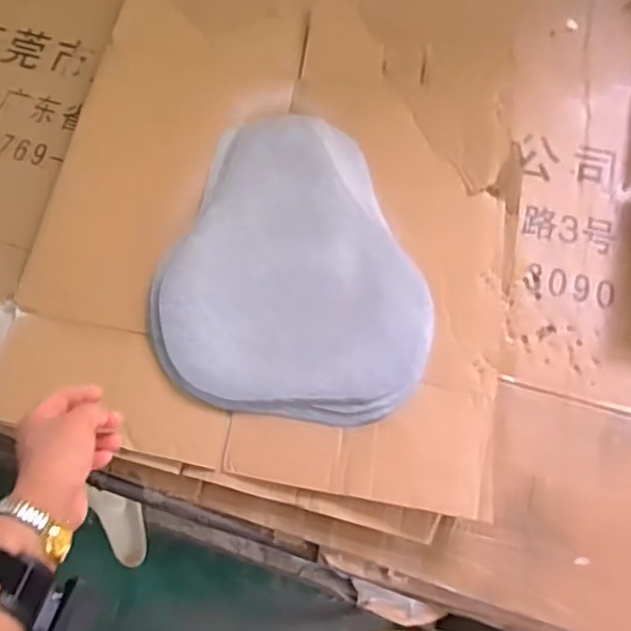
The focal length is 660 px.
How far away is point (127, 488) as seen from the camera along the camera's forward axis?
0.620m

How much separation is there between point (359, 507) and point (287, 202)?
1.029 feet

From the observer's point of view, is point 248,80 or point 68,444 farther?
point 248,80

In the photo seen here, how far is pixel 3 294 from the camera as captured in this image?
65.1cm

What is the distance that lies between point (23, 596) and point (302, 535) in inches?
11.39

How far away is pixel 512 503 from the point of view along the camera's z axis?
649mm

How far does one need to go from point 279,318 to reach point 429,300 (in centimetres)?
15.0

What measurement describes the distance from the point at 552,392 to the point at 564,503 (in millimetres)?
102

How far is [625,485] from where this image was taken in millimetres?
661

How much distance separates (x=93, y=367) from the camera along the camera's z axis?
0.636m

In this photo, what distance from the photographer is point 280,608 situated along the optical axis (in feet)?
4.198

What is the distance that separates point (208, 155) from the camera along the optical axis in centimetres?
74.5

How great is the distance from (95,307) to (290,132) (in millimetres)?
296

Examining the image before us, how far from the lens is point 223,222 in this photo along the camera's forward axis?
687 millimetres

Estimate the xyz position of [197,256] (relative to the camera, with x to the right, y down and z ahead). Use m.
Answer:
(-0.128, -0.061, 0.673)

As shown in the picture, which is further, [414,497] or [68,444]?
[414,497]

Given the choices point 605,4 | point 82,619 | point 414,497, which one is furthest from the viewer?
point 605,4

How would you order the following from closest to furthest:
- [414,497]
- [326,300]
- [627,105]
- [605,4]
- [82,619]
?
[82,619], [414,497], [326,300], [627,105], [605,4]

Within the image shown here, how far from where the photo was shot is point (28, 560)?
39.2cm

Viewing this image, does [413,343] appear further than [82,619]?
Yes

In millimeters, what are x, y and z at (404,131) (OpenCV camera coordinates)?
(92, -211, 792)

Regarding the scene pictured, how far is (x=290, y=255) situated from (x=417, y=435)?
0.213 m

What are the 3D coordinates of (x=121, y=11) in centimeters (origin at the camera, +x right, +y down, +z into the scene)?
(-25.2, -38.8, 80.5)
